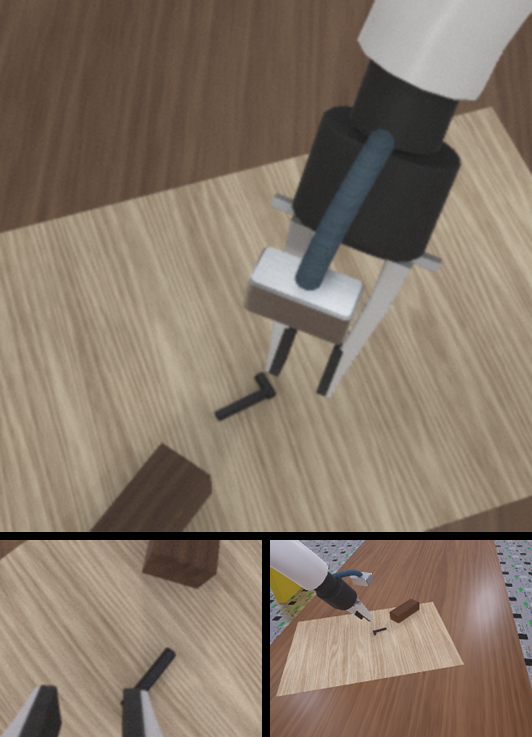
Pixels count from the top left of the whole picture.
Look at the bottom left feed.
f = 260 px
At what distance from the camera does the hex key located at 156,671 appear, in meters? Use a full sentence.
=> The distance from the camera to the hex key located at 156,671 is 0.138 m.
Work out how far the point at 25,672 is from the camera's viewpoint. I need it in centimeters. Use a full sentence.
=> Along the camera's viewing axis, the point at 25,672 is 13.4 cm out.
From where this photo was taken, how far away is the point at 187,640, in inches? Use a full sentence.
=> Relative to the camera, the point at 187,640 sits at a depth of 5.9 in.
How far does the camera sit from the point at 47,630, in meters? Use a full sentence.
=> From the lens, the point at 47,630 is about 0.139 m away.
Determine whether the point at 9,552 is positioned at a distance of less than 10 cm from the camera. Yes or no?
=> No.
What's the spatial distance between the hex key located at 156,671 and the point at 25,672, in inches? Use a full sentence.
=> As the crow flies, the hex key located at 156,671 to the point at 25,672 is 2.8 in.
